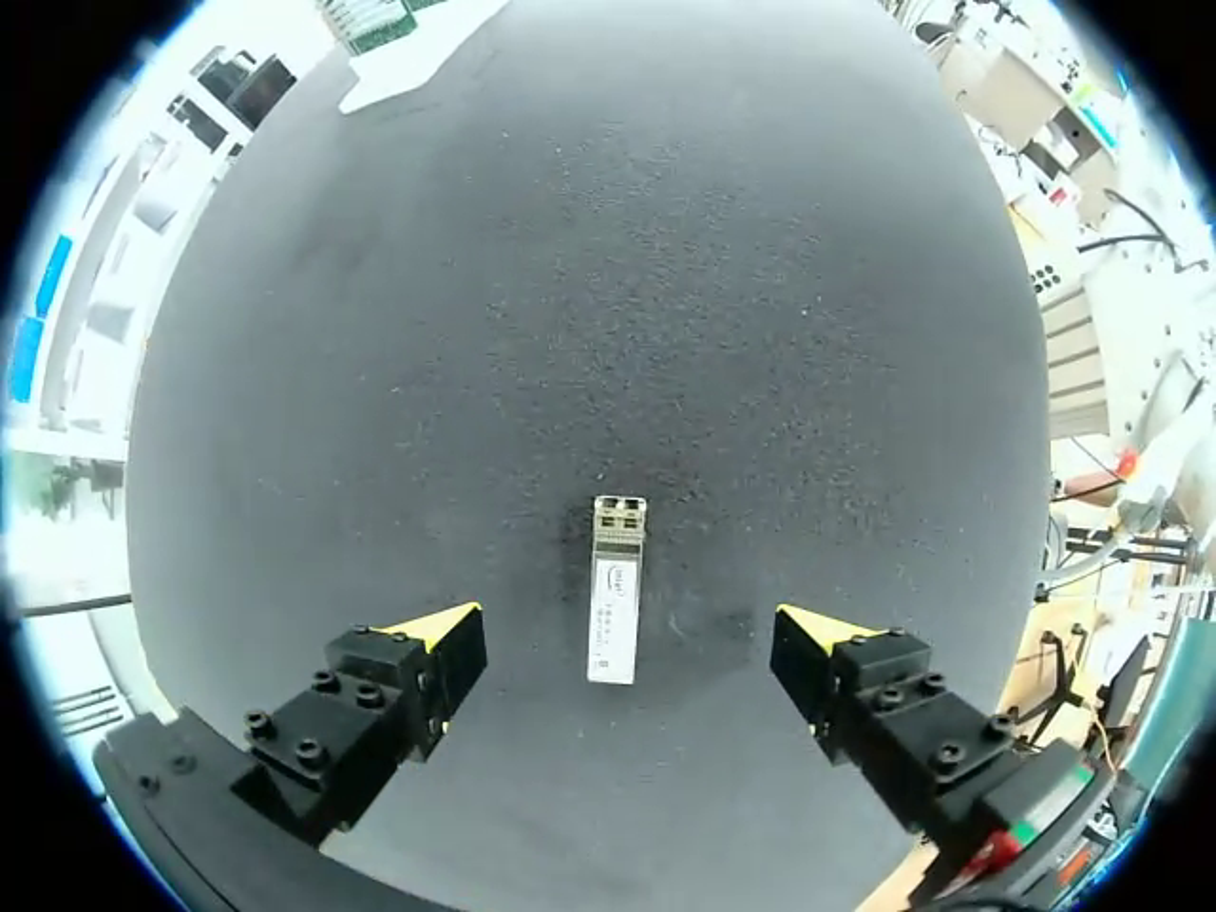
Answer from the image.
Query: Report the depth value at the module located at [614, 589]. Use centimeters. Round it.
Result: 11 centimeters
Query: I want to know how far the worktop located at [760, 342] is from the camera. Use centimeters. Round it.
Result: 12 centimeters
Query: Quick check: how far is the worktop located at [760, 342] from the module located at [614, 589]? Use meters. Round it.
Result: 0.09 meters
